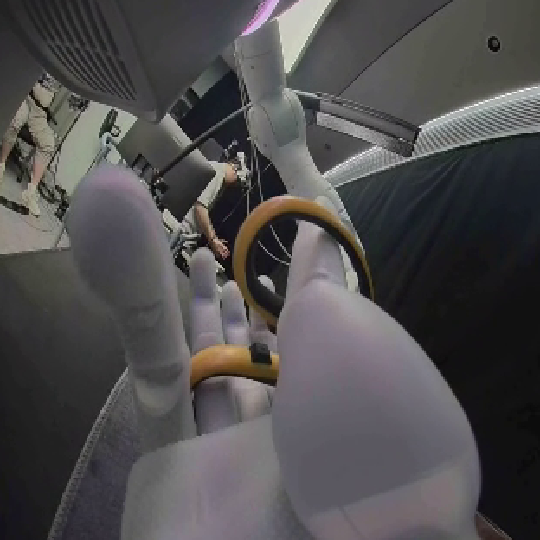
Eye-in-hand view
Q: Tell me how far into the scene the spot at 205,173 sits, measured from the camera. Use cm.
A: 128.8 centimeters
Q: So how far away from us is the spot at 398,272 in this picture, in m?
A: 1.240 meters
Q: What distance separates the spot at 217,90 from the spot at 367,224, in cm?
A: 222.0 centimeters
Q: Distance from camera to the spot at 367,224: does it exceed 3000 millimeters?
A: No
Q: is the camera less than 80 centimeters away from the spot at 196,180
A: No
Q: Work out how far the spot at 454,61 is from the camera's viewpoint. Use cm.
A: 88.9 centimeters
